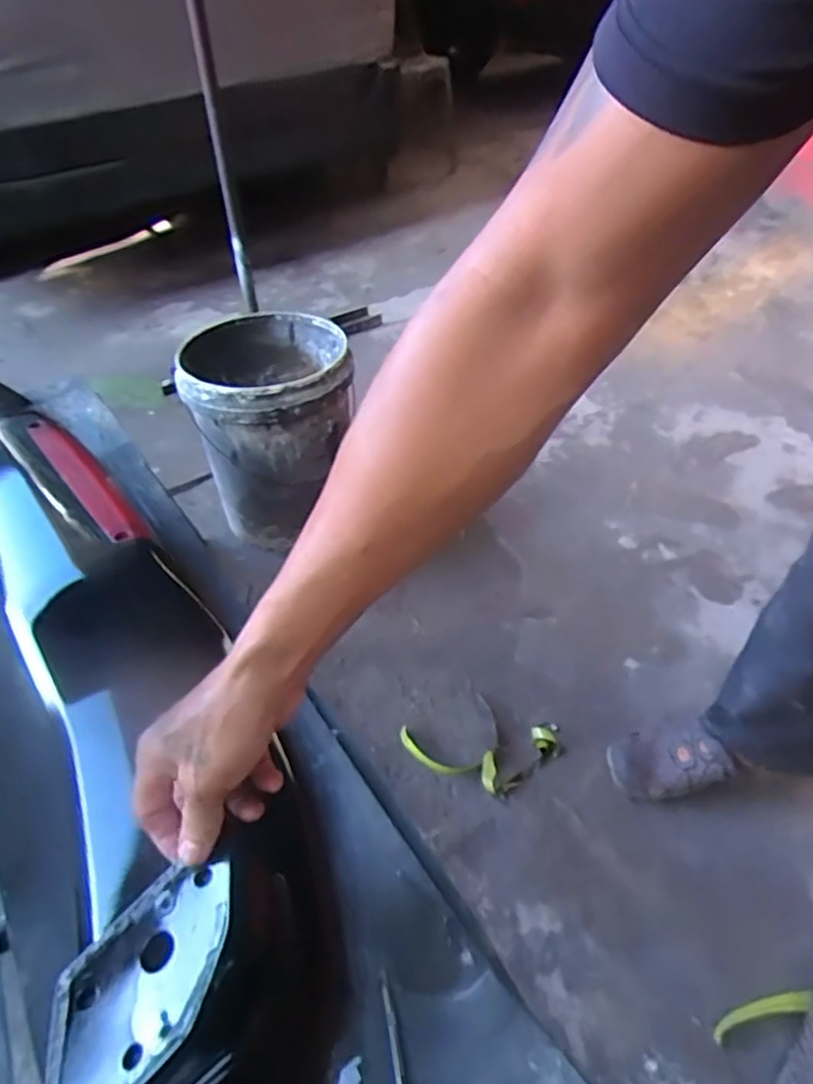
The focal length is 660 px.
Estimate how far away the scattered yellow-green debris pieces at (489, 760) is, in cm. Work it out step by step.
Endpoints: (404, 749), (561, 747)
Actual size ≈ 23.2 cm
Apparent size = √((561 - 404)² + (749 - 747)²) = 157 px
Distance from the camera = focal length · actual size / apparent size = 660 · 23.2 / 157 = 97.5 cm
